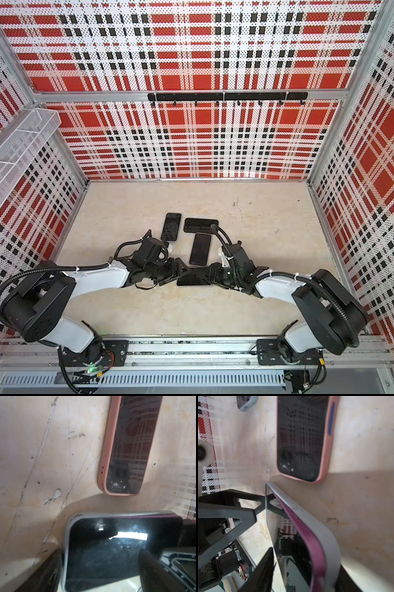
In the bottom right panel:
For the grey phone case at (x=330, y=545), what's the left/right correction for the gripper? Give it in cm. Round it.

right: 2

